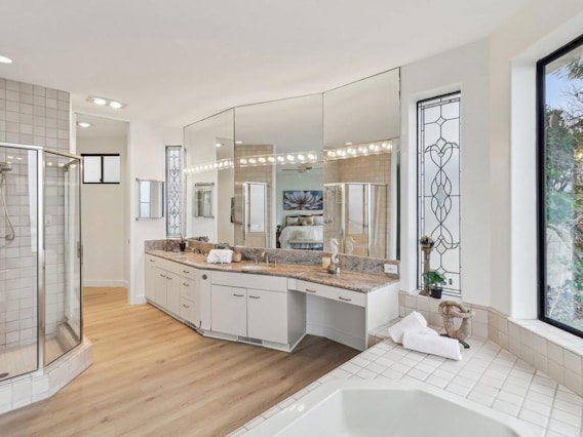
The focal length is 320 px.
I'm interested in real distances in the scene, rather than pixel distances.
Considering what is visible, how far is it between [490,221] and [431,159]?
0.72 meters

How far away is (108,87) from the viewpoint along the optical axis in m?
3.22

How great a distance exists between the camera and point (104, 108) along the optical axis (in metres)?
3.94

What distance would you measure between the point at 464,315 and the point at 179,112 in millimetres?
3876

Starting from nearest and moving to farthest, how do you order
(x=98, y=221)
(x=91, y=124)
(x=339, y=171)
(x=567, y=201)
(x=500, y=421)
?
(x=500, y=421) → (x=567, y=201) → (x=339, y=171) → (x=91, y=124) → (x=98, y=221)

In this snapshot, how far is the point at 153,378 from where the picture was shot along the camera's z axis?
2614 mm

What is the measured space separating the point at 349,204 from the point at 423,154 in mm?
836

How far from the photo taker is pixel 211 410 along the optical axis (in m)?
2.20

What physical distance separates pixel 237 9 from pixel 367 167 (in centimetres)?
178

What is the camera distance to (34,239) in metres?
2.80

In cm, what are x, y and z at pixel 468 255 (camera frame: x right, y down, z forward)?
(133, 28, 247)

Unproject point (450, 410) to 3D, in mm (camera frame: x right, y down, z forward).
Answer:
(755, 920, 1561)

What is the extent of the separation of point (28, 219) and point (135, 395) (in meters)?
2.01

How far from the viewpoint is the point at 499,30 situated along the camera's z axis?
87.8 inches

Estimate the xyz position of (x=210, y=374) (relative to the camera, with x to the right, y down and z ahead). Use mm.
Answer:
(-686, 1325, 2676)

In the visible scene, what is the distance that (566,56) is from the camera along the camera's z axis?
75.9 inches

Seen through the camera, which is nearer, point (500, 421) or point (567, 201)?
point (500, 421)

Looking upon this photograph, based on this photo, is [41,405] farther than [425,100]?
No

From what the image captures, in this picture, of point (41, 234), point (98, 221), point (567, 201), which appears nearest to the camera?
point (567, 201)

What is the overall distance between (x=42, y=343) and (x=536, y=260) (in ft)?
11.9

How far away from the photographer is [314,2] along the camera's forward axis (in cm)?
191

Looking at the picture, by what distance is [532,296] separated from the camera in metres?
2.12

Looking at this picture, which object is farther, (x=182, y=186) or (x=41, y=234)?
(x=182, y=186)
